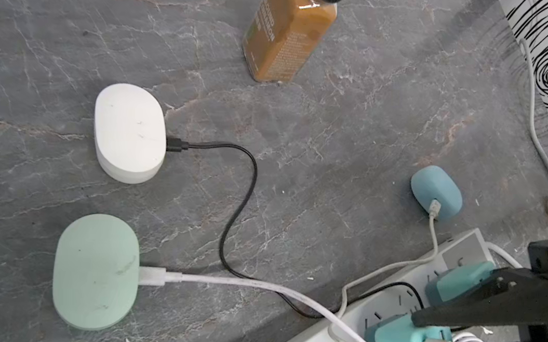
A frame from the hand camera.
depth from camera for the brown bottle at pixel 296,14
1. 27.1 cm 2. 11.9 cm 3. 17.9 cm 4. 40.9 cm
1

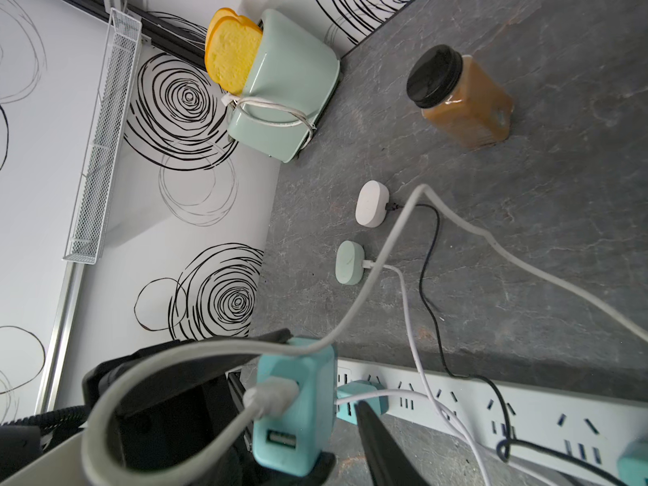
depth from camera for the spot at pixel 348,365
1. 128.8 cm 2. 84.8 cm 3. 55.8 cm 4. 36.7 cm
4

